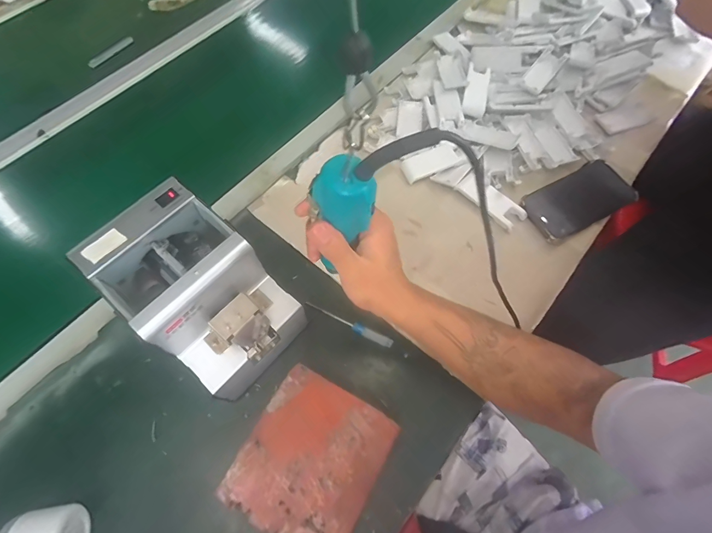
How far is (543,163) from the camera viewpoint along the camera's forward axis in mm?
549

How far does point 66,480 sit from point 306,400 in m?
0.271

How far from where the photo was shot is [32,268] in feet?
4.893

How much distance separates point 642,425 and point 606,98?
1.765ft

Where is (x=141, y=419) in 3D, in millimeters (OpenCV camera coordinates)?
(-241, 172, 418)

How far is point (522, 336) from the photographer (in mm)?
398

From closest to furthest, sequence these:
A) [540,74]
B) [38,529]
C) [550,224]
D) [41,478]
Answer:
1. [38,529]
2. [41,478]
3. [550,224]
4. [540,74]

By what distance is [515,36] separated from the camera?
2.105 feet

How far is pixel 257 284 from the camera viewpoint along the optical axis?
40.1cm

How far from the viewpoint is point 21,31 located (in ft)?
2.502

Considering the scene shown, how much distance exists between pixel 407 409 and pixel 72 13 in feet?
3.426

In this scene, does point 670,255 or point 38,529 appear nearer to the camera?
point 38,529

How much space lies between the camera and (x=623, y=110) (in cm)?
60.6

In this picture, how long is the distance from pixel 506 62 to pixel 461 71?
0.299 feet

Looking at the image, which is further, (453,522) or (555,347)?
(453,522)

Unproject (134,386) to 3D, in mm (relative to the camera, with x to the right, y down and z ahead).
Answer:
(-256, 140, 431)

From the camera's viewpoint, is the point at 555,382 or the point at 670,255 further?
the point at 670,255

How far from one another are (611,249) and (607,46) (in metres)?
0.376

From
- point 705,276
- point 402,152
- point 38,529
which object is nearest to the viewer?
point 402,152

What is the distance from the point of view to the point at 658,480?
11.44 inches

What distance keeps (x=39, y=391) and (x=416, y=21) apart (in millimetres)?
1680

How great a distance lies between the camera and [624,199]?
53.6 centimetres

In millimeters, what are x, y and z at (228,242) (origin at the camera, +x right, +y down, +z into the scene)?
(-119, -22, 347)
